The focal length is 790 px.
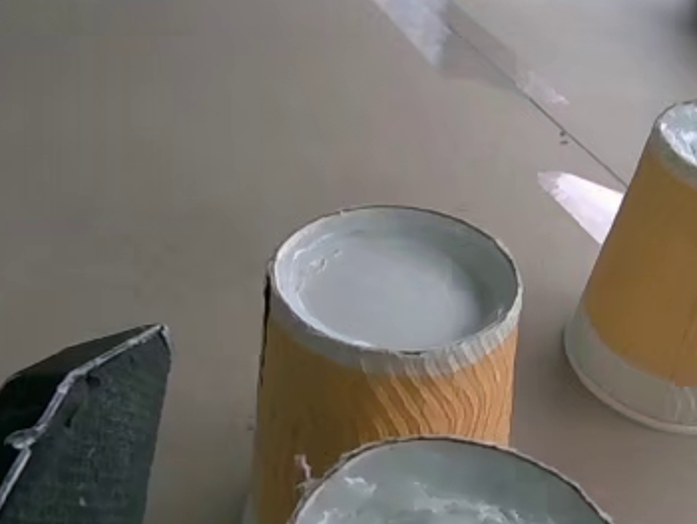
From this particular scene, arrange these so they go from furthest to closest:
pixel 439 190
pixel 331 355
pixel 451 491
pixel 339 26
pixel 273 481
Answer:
pixel 339 26 → pixel 439 190 → pixel 273 481 → pixel 331 355 → pixel 451 491

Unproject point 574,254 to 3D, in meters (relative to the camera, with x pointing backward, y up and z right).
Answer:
(-0.317, 0.003, 0.093)

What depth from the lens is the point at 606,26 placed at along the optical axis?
0.531m

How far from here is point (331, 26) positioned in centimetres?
50.7

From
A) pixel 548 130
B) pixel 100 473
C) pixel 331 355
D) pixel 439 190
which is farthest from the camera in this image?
pixel 548 130

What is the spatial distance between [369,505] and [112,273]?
202 mm

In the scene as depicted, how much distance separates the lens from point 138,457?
0.295ft

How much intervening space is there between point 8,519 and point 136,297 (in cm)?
22.7

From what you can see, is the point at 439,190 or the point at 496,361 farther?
the point at 439,190

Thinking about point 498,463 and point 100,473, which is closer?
point 100,473

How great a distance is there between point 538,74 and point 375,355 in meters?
0.355

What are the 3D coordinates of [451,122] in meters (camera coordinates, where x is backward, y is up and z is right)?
(-0.408, 0.073, 0.054)

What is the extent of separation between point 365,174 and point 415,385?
21.9 centimetres

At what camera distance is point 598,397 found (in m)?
0.255

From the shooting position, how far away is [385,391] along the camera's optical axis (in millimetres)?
153

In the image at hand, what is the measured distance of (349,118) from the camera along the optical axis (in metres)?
0.405

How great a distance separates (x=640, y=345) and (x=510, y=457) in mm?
134

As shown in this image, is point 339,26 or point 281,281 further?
point 339,26

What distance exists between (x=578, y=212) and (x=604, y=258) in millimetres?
92

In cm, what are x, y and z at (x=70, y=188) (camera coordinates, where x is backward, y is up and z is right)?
(-34.3, 3.2, -12.0)

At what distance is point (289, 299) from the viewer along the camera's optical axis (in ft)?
0.531

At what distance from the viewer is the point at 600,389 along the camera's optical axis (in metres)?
0.256

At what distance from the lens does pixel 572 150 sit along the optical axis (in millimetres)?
388
